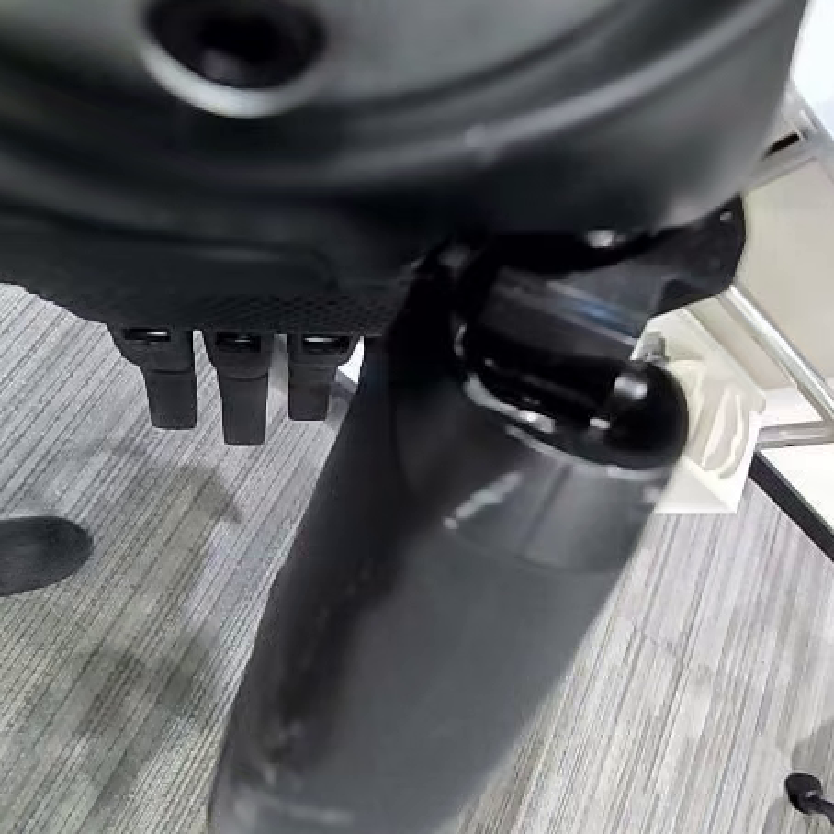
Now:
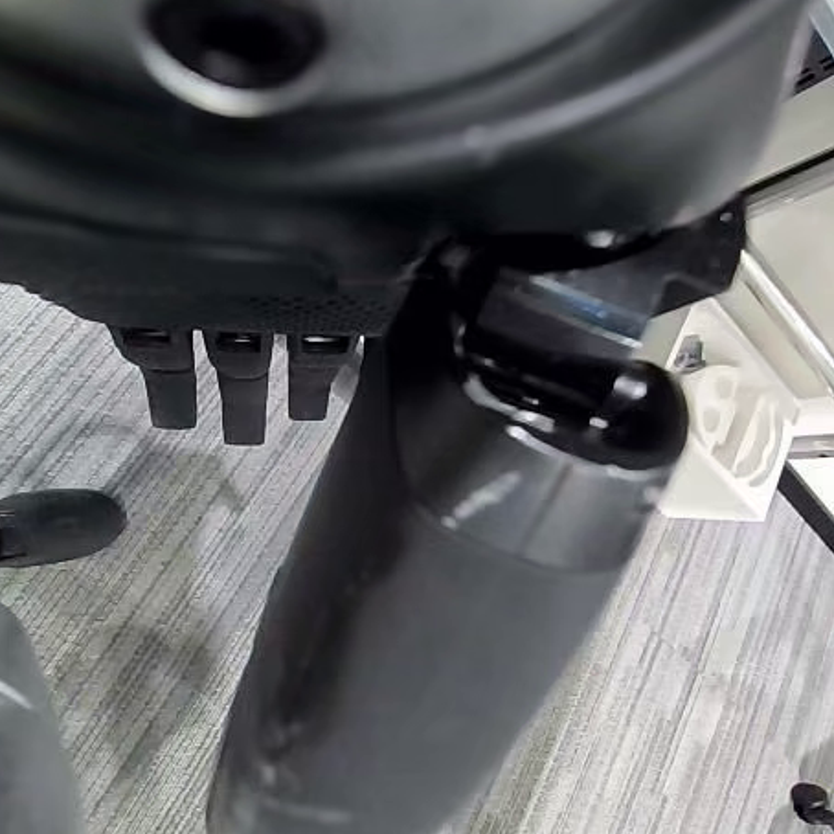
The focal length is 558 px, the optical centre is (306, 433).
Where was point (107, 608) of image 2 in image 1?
[76, 636]
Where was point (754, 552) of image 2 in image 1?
[731, 542]
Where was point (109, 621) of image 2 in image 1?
[78, 649]
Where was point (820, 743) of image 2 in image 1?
[811, 731]
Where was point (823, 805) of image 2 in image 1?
[818, 794]
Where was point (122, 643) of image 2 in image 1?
[93, 671]
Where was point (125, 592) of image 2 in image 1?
[95, 618]
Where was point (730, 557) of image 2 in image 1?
[708, 549]
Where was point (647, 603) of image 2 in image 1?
[628, 600]
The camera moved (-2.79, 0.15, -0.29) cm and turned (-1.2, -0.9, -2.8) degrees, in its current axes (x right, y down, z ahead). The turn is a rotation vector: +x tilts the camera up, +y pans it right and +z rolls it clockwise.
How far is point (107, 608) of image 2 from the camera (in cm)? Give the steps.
Match in image 1: (76, 636)
Lens distortion: small
With the camera's turn undone = (76, 636) rotated by (1.2, 0.9, 2.8) degrees = (79, 611)
Shift in x = 79 − 107 = -28 px
Pixels from centre = 79 − 306 = -227 px
Depth = (focal length × move right − pixels from centre × move ahead) / shift = (558 × (-2.79) − (-227) × (-0.29)) / (-28) = (-1556.82 − 65.83) / (-28) = -1622.65 / (-28) = 58.0 cm
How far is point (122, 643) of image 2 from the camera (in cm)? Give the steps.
Match in image 1: (93, 671)
Lens distortion: small
With the camera's turn undone = (93, 671) rotated by (1.2, 0.9, 2.8) degrees = (94, 646)
Shift in x = 94 − 122 = -28 px
Pixels from centre = 94 − 306 = -212 px
Depth = (focal length × move right − pixels from centre × move ahead) / shift = (558 × (-2.79) − (-212) × (-0.29)) / (-28) = (-1556.82 − 61.48) / (-28) = -1618.3 / (-28) = 57.8 cm
